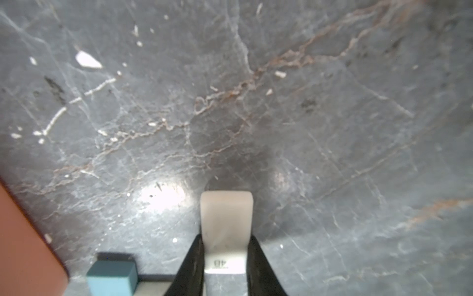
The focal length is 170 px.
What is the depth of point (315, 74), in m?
0.067
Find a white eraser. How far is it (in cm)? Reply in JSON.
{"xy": [225, 207], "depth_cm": 8.6}
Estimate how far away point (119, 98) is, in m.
0.071
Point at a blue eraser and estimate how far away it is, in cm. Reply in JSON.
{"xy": [112, 276], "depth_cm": 9.7}
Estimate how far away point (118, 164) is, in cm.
8.2
